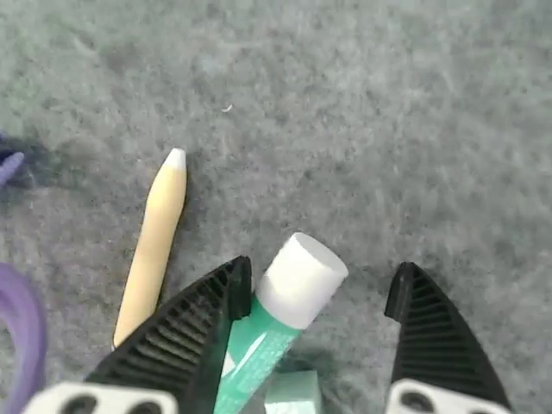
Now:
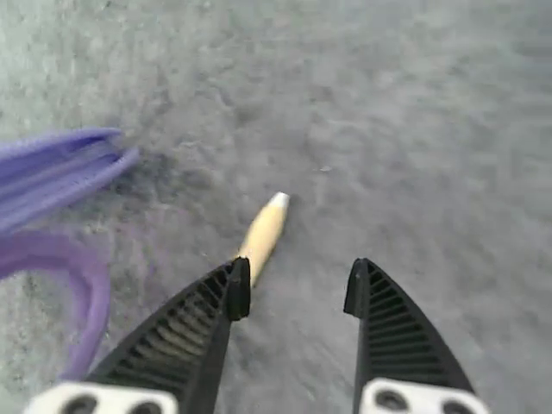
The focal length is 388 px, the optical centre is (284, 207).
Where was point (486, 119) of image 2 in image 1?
[415, 5]
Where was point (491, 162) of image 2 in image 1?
[428, 62]
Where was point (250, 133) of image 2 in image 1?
[128, 79]
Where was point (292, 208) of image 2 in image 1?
[194, 165]
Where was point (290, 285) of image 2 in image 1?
[212, 258]
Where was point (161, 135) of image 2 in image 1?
[25, 103]
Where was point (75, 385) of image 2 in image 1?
on the gripper
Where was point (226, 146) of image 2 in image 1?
[102, 102]
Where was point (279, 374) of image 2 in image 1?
hidden
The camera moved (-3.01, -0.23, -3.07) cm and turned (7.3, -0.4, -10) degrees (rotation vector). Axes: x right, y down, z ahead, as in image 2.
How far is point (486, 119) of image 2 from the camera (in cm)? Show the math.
Same point in image 1: (415, 5)
Lens distortion: small
With the camera's turn undone = (415, 5) rotated by (-7.3, 0.4, 10) degrees = (439, 88)
Parallax in x = 439 - 486 = -47 px
Pixels from centre = 439 - 284 = 155 px
Depth = (focal length * move right - pixels from centre * move ahead) / parallax = (388 * (-3.01) - 155 * (-3.07)) / (-47) = (-1167.88 - (-475.85)) / (-47) = -692.03 / (-47) = 14.7 cm
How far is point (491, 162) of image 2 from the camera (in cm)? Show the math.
Same point in image 1: (428, 62)
Lens distortion: small
With the camera's turn undone = (428, 62) rotated by (-7.3, 0.4, 10) degrees = (444, 142)
Parallax in x = 444 - 491 = -47 px
Pixels from centre = 444 - 284 = 160 px
Depth = (focal length * move right - pixels from centre * move ahead) / parallax = (388 * (-3.01) - 160 * (-3.07)) / (-47) = (-1167.88 - (-491.2)) / (-47) = -676.68 / (-47) = 14.4 cm
